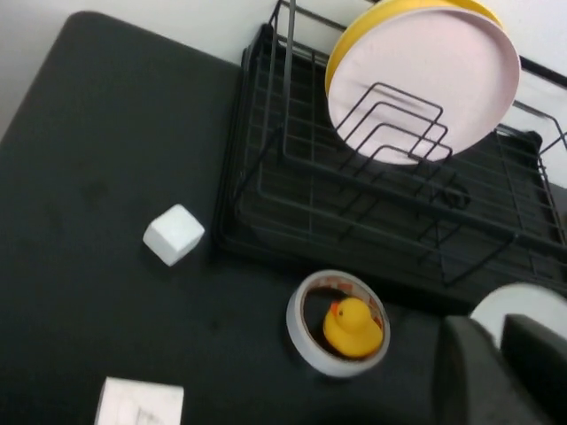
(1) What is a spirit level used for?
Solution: A spirit level is used to check whether a surface is perfectly horizontal or vertical.
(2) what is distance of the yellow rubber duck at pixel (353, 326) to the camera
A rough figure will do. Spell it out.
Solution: Four hundred sixty-two millimetres.
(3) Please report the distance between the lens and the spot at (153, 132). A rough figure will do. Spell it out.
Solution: Five hundred fifty-eight millimetres.
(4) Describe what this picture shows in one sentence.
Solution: A black dish rack holding plates stands on a dark surface, with a small yellow duck inside a roll of tape and white blocks nearby.
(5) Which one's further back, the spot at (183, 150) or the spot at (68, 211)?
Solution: The spot at (183, 150).
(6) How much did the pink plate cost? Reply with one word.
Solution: Unknown
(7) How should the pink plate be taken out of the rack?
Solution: Grip it by its rim and lift it straight up so that it clears the wires.
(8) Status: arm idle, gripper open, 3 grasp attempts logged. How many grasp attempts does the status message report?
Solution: The status message reports 3 grasp attempts.
